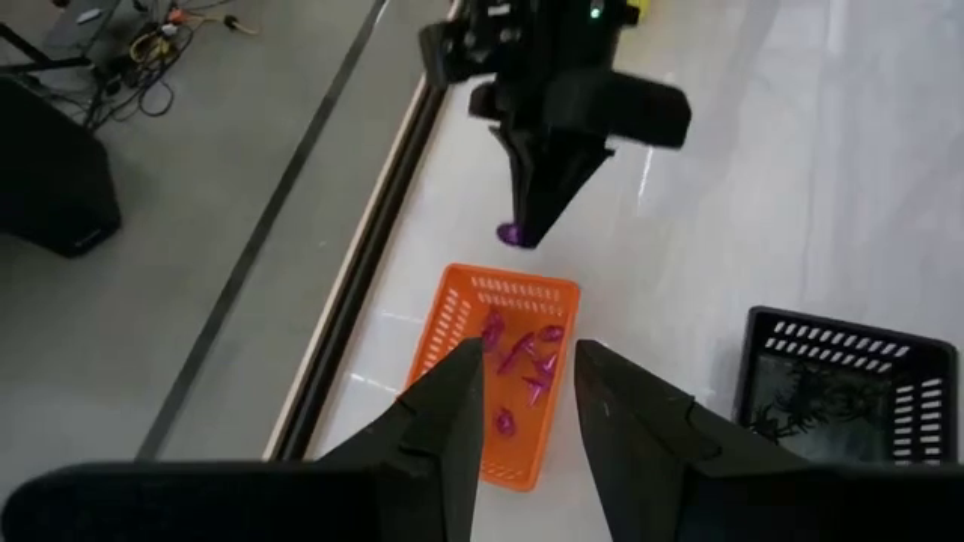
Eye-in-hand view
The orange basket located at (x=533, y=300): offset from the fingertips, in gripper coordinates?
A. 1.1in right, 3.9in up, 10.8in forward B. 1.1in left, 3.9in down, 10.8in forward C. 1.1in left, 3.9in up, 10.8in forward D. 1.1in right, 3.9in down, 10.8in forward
D. 1.1in right, 3.9in down, 10.8in forward
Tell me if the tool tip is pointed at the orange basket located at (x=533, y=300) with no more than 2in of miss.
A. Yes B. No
B. No
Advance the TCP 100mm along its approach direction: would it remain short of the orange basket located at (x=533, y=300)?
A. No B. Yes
B. Yes
